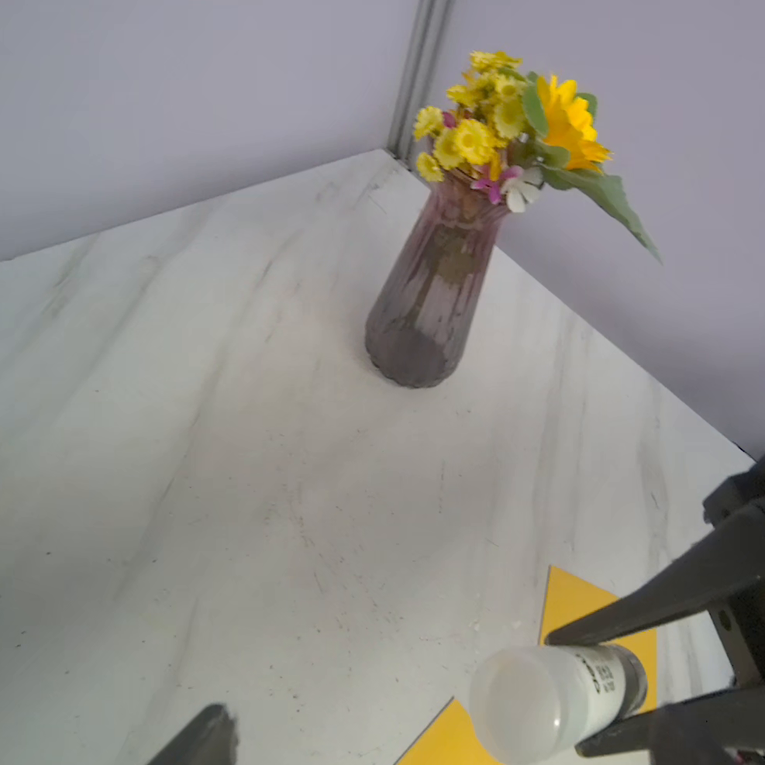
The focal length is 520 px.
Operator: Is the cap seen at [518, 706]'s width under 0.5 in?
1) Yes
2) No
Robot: 2
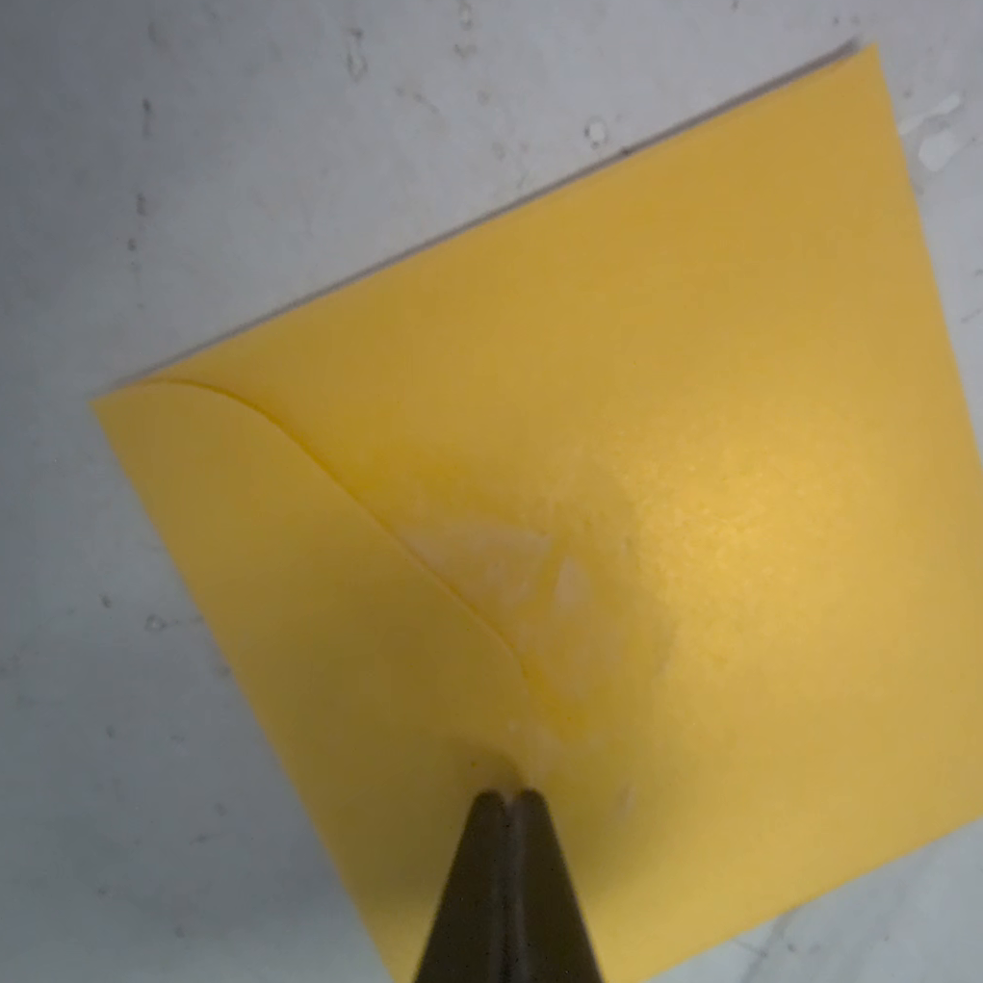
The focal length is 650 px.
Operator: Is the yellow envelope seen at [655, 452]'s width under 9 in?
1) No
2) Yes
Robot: 2
